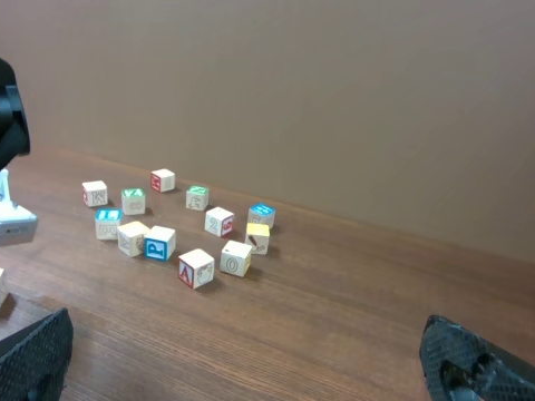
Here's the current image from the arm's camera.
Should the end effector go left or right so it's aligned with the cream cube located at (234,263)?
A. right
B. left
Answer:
B
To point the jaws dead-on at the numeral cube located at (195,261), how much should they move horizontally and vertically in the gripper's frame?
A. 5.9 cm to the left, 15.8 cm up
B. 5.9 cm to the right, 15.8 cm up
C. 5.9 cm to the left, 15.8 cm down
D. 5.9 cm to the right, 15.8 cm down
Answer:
C
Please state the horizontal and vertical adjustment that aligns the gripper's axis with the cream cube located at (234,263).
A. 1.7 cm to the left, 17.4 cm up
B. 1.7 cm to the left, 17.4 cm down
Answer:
B
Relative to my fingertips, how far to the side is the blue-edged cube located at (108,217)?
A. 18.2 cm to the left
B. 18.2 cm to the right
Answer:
A
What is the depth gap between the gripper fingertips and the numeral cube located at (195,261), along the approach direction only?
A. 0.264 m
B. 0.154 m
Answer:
A
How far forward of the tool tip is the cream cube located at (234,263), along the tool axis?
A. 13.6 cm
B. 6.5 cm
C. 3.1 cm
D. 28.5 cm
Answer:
D
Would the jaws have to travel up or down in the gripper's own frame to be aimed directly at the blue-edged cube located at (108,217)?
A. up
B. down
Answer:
B
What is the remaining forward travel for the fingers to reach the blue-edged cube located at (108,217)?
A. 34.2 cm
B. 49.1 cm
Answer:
A
